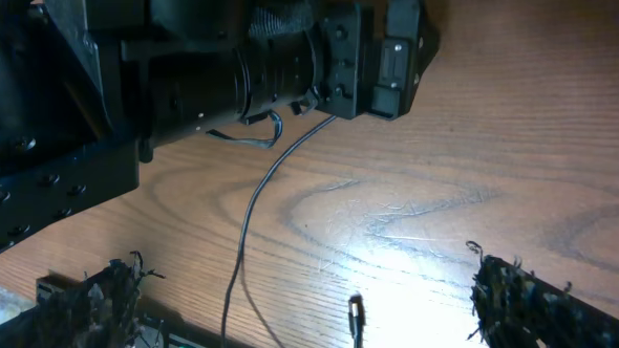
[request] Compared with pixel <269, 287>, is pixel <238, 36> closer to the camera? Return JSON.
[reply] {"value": true}
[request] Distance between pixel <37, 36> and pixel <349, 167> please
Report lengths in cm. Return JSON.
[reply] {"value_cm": 25.3}
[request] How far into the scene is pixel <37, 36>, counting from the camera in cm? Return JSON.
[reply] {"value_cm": 12.7}
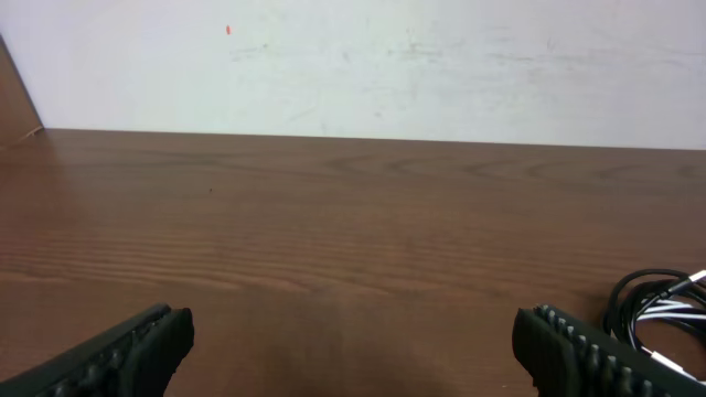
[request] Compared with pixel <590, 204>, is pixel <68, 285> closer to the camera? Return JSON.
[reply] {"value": true}
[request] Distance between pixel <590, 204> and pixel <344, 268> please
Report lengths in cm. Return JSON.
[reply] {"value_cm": 33.8}
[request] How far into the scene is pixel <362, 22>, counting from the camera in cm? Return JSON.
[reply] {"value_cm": 52.3}
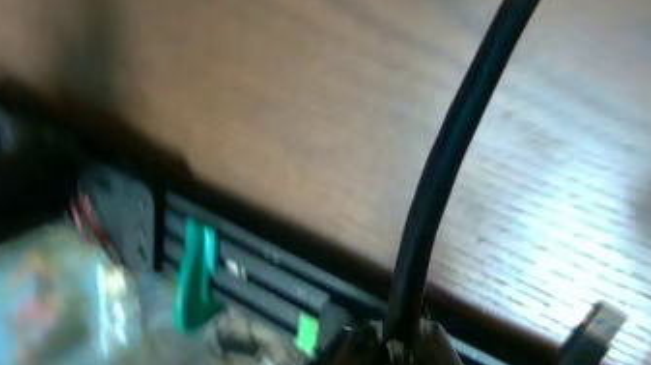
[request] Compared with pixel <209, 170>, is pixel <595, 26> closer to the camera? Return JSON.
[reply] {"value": true}
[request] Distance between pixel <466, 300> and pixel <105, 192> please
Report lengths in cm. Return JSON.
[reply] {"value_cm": 24.1}
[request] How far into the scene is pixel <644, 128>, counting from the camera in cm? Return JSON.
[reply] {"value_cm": 24.6}
